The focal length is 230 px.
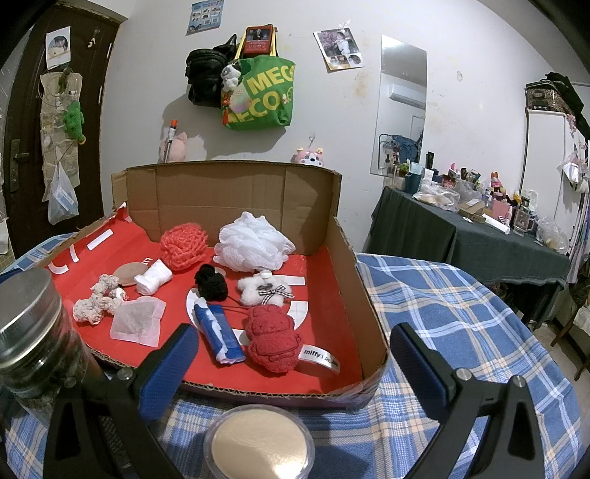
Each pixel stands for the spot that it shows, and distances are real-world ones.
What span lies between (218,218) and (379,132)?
3.568 ft

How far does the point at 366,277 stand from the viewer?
12.41 inches

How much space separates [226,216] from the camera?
0.345 m

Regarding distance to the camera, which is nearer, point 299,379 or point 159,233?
point 299,379

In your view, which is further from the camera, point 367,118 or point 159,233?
point 367,118

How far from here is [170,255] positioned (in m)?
0.270

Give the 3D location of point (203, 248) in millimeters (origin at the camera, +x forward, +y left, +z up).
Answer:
(307, 127, -11)

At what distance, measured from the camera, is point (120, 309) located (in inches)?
6.67

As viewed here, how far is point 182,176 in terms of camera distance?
320mm

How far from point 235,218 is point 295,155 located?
89.2 centimetres

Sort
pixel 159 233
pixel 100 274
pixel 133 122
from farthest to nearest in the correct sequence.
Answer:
1. pixel 133 122
2. pixel 159 233
3. pixel 100 274

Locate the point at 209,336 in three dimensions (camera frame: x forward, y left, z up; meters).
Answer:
(0.174, 0.073, -0.080)

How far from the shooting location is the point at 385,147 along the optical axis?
44.36 inches

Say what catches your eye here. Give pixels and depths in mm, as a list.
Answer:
- blue plaid tablecloth (444, 299): 279 mm
- red plush (270, 337): 165 mm
- white cloth (152, 278): 231 mm
- beige lid (259, 446): 56 mm
- cluttered dark table (463, 238): 587 mm
- black scrunchie (211, 282): 228 mm

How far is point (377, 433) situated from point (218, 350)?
137 mm

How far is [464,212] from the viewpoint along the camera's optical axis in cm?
79.7

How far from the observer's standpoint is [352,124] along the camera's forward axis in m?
1.089

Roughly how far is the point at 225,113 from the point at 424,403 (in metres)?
1.152
